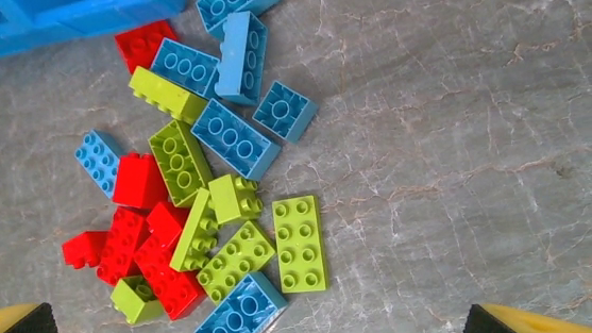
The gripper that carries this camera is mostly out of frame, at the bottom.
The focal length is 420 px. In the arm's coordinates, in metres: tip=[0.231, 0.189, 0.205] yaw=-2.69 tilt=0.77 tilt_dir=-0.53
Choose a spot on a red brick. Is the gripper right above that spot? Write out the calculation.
Red brick: at (147, 43)
Spot straight below the gripper: (403, 266)
Offset right in the image ≈ -0.201 m
Offset up in the image ≈ 0.185 m
Image right, in the arm's axes = (cos(yaw), sin(yaw)) = (cos(-2.69), sin(-2.69)) = (-0.900, -0.436)
Image up, in the arm's axes = (-sin(yaw), cos(yaw)) = (0.436, -0.900)
Move = offset right · image right + offset up · image up = -0.201 · (-0.900, -0.436) + 0.185 · (0.436, -0.900) = (0.262, -0.079) m
Target = tip + move = (0.231, 0.189) + (0.262, -0.079) = (0.493, 0.110) m
Length of the move = √(0.262² + (-0.079)²) = 0.274 m
Lined up (within 0.02 m)? 0.274 ≥ 0.02, so no
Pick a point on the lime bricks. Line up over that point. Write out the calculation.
Lime bricks: at (296, 243)
Spot straight below the gripper: (403, 266)
Offset right in the image ≈ -0.069 m
Offset up in the image ≈ 0.014 m
Image right, in the arm's axes = (cos(yaw), sin(yaw)) = (cos(-2.69), sin(-2.69)) = (-0.900, -0.436)
Image up, in the arm's axes = (-sin(yaw), cos(yaw)) = (0.436, -0.900)
Move = offset right · image right + offset up · image up = -0.069 · (-0.900, -0.436) + 0.014 · (0.436, -0.900) = (0.068, 0.017) m
Target = tip + move = (0.231, 0.189) + (0.068, 0.017) = (0.299, 0.206) m
Length of the move = √(0.068² + 0.017²) = 0.070 m
Lined up to begin with (within 0.02 m)? 0.070 ≥ 0.02, so no
